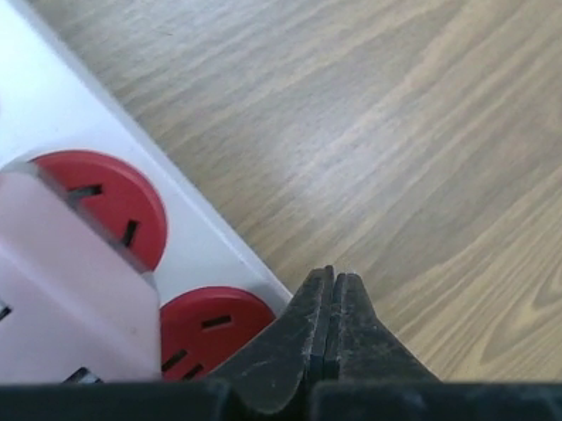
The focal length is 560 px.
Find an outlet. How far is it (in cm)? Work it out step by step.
Position in the image: (101, 183)
Edges: (65, 150), (166, 241)
Span in the image = √((166 − 65)² + (241 − 150)²) = 136 px
Physical span ≈ 2.9 cm
Distance from the camera = focal length × physical span ÷ span in the image = 560 × 2.9 ÷ 136 = 11.9 cm
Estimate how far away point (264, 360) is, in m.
0.087
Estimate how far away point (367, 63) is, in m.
0.187
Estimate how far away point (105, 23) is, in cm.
14.6
